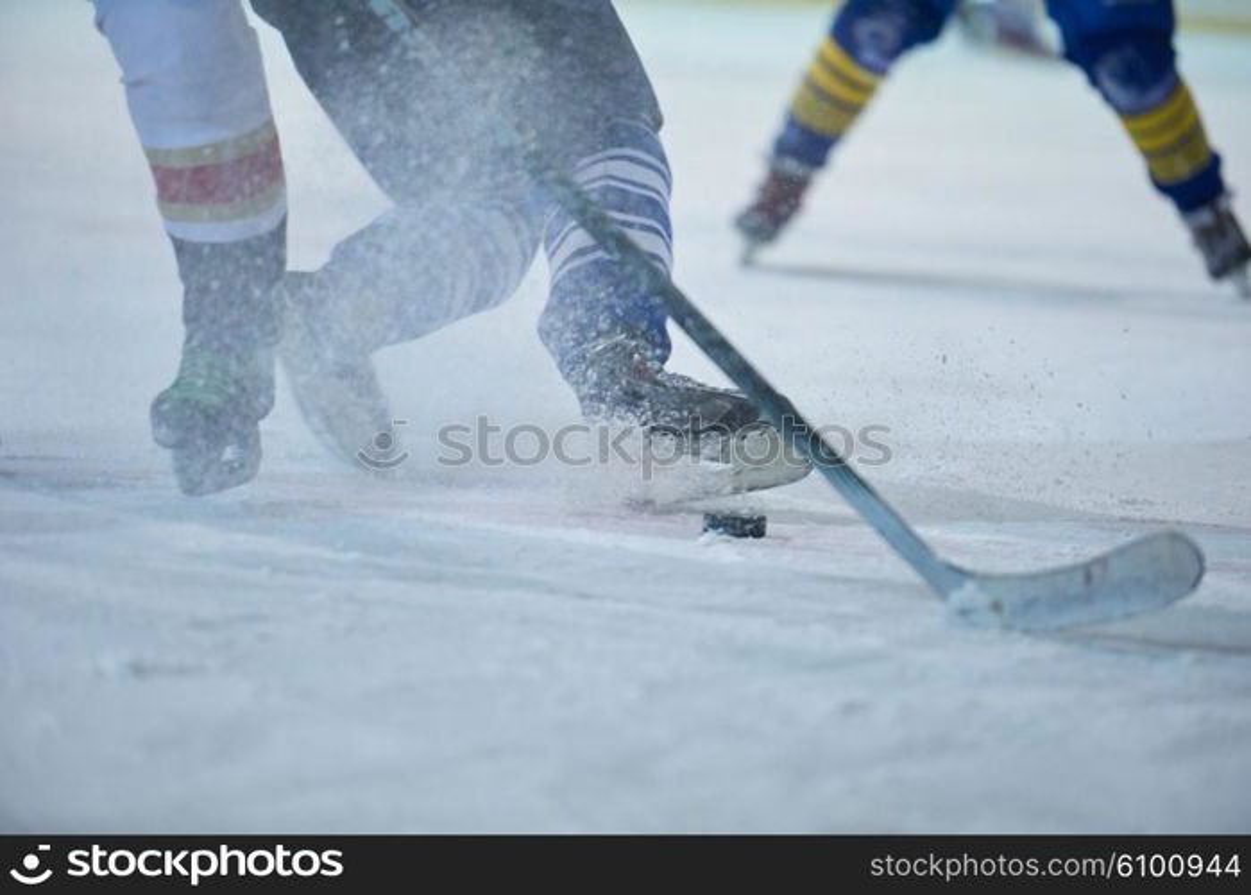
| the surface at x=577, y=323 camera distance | 3.70 metres |
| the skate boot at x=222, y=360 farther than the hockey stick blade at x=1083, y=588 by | 0.60 metres |
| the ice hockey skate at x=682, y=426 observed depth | 3.54 metres |
